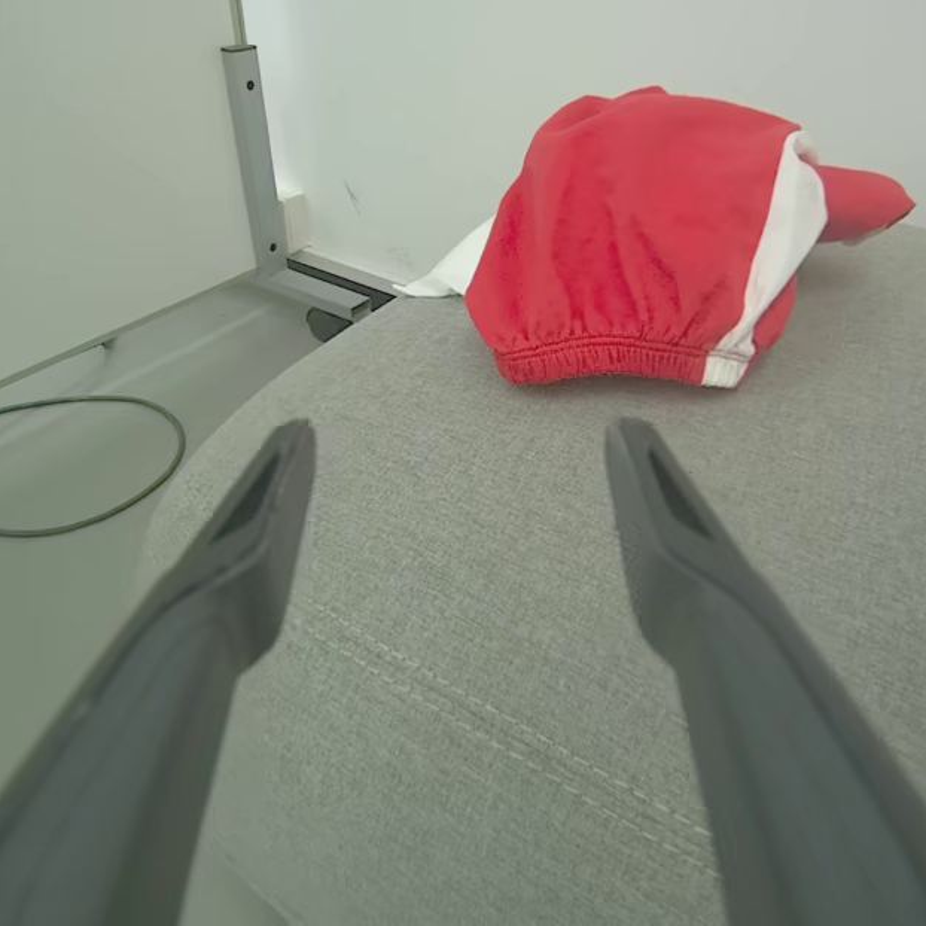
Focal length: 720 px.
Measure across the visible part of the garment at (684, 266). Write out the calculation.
Actual span ~ 14.9 cm
Opposite edges: (533, 137), (774, 342)
Span in pixels = sqrt((774 - 533)**2 + (342 - 137)**2) = 316 px
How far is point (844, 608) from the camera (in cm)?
23.4
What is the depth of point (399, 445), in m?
0.308
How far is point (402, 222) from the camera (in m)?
0.984
